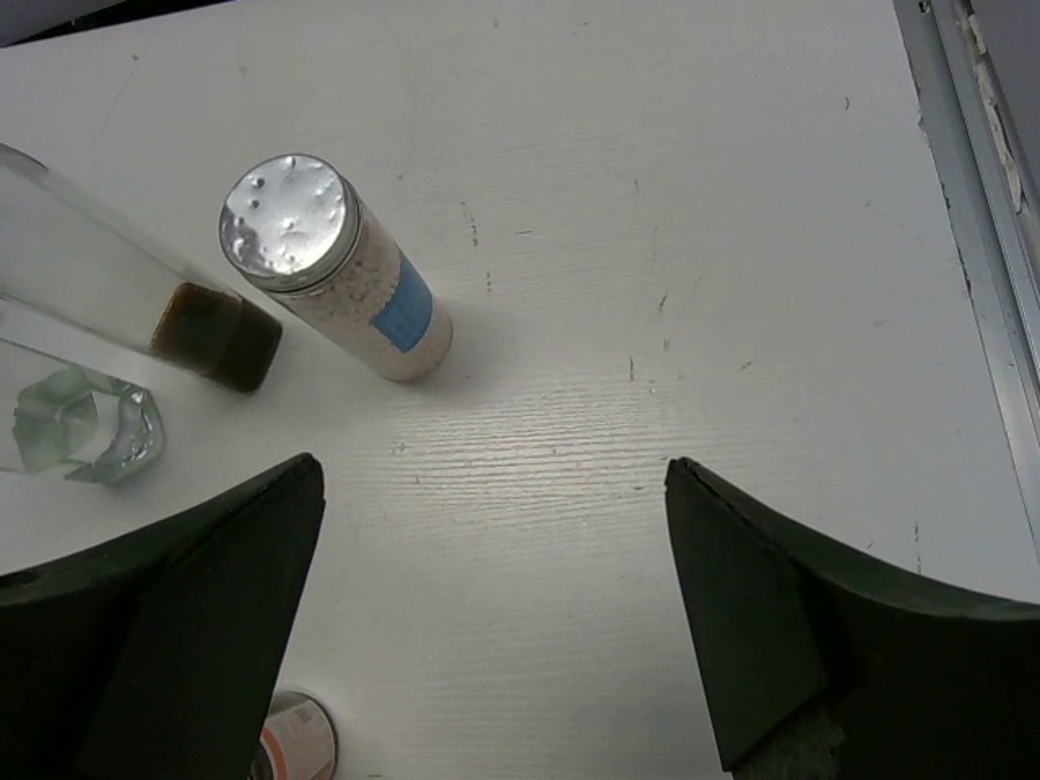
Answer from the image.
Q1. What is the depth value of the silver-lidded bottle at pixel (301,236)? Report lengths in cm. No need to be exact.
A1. approximately 25 centimeters

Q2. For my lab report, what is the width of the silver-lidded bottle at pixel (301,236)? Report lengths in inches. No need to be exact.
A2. approximately 2 inches

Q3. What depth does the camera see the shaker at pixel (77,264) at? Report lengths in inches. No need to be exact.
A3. approximately 11 inches

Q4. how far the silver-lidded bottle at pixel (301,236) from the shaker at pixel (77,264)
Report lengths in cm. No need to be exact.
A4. approximately 11 centimeters

